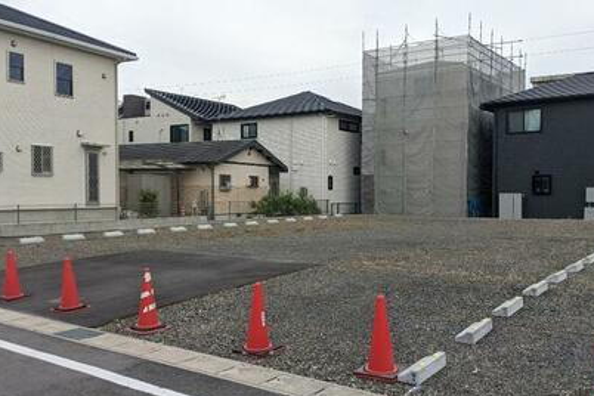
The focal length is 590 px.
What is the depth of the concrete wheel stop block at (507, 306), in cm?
636.3
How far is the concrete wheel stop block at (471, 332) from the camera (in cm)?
544.5
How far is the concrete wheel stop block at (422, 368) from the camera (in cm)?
450.0
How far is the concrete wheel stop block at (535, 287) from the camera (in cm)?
744.1
